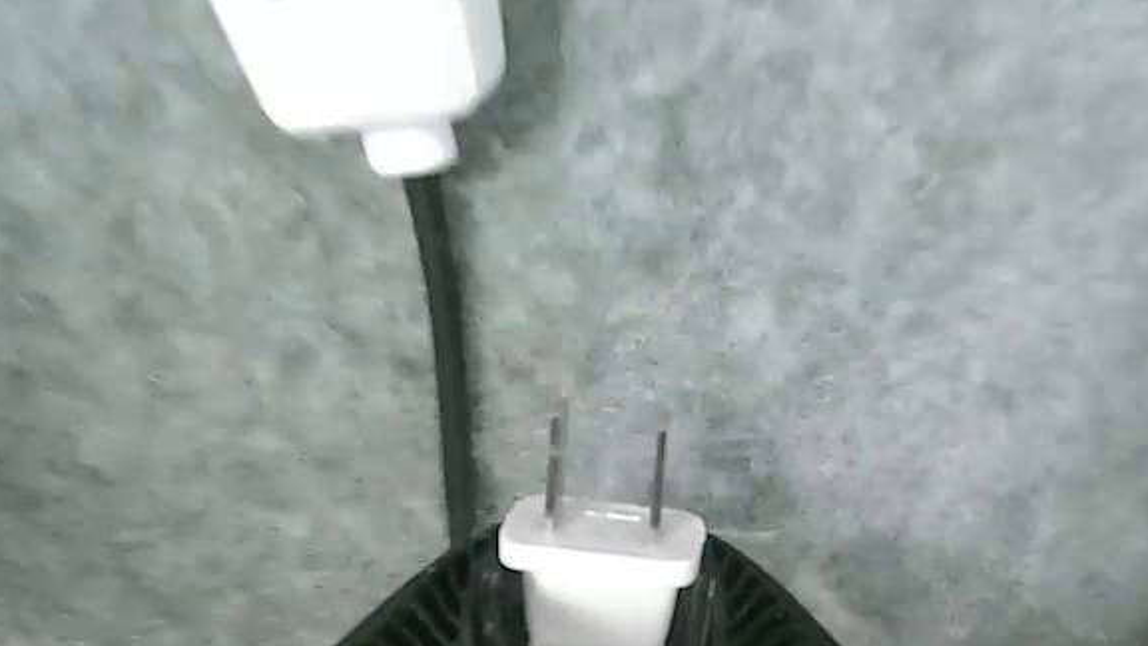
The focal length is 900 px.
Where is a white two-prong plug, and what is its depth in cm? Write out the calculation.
Pixel: (606, 567)
Edge pixels: (500, 561), (668, 627)
Apparent size = √((668 − 500)² + (627 − 561)²) = 180 px
True size ≈ 2.4 cm
Depth = focal length × true size ÷ apparent size = 900 × 2.4 ÷ 180 = 12.0 cm
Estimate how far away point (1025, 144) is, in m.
0.118
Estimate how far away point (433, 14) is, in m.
0.100
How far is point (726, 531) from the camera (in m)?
0.152
